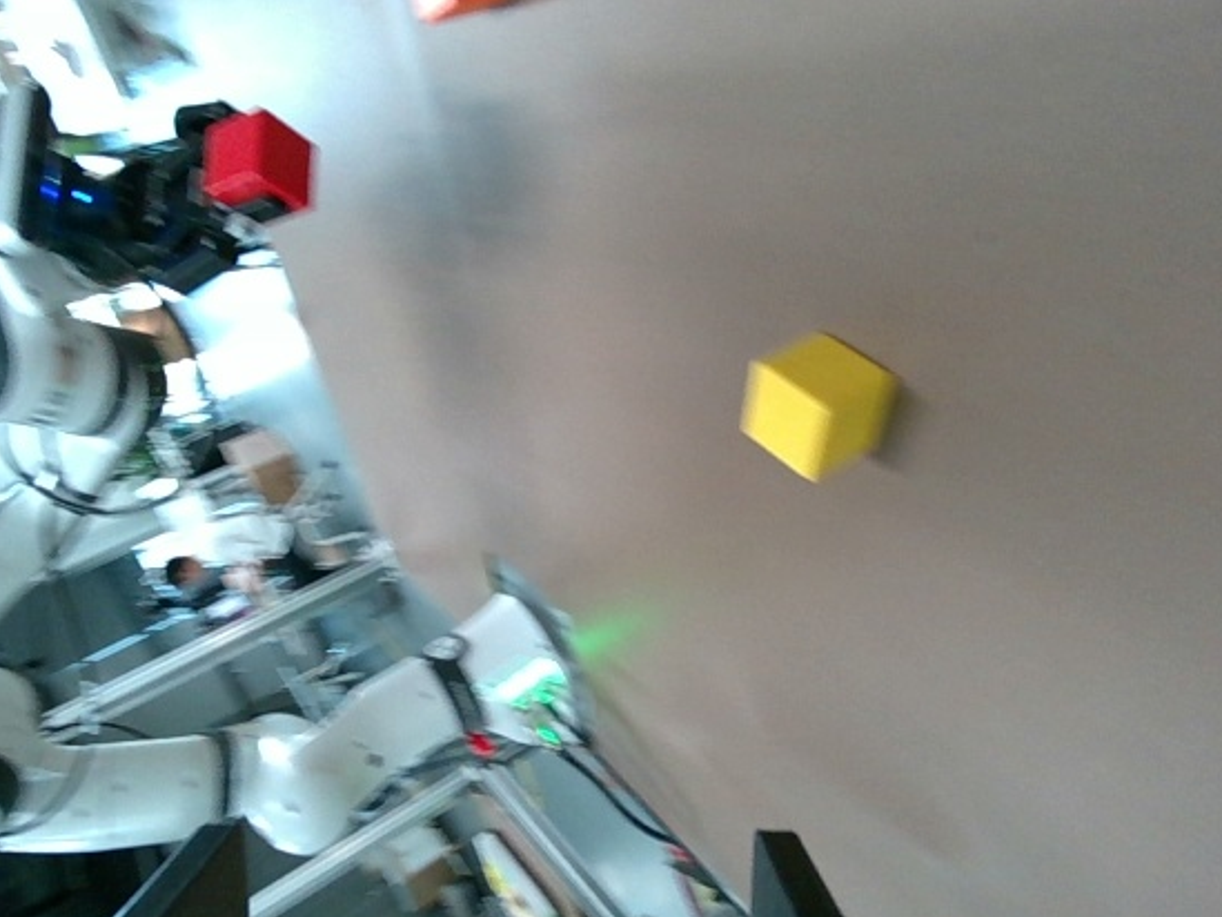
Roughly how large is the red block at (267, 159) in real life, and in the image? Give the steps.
True size ≈ 6.6 cm
Edge pixels: (206, 155), (310, 162)
Apparent size = sqrt((310 - 206)^2 + (162 - 155)^2) = 104 px
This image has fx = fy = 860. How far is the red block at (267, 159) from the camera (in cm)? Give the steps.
Depth = focal length * true size / apparent size = 860 * 6.6 / 104 = 54.6 cm
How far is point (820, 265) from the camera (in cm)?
44.3
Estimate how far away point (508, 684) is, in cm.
104.1
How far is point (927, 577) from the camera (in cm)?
47.7
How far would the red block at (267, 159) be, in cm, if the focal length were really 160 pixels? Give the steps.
Depth = focal length * true size / apparent size = 160 * 6.6 / 104 = 10.2 cm
